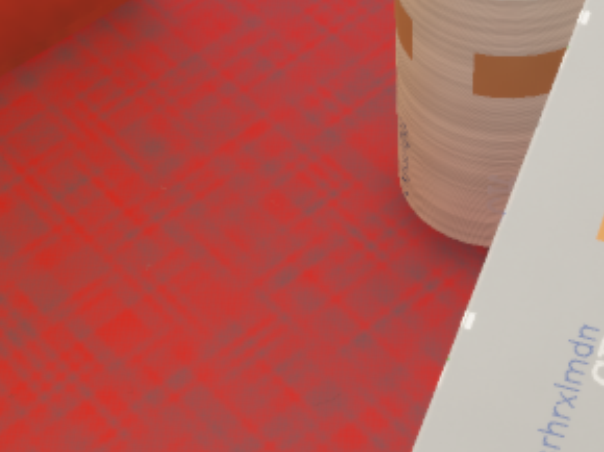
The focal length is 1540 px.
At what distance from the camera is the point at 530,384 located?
23.7 centimetres

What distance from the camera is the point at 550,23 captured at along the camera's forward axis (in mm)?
426

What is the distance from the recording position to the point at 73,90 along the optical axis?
0.57 metres

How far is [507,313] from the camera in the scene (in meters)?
0.25

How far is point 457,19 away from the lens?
0.43m
